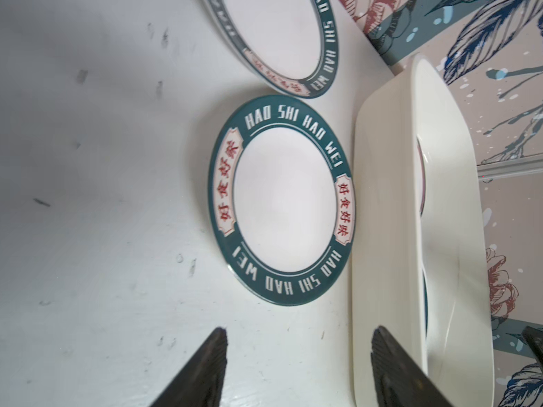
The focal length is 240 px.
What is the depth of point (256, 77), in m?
0.220
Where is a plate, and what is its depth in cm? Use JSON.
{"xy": [282, 195], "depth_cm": 22.7}
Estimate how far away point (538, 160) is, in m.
0.693
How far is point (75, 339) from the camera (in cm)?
12.2
